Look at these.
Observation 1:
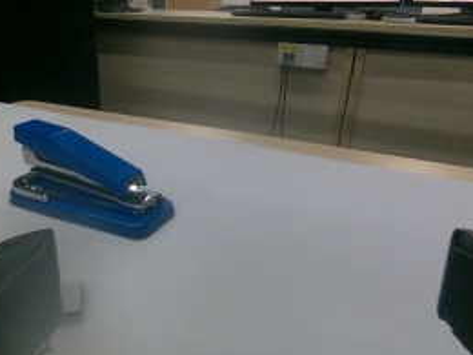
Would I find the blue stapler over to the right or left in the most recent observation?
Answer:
left
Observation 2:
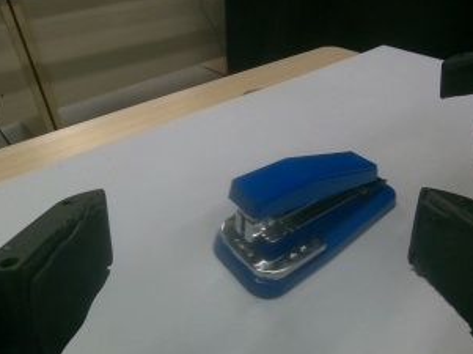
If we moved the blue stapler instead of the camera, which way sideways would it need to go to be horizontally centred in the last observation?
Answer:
left
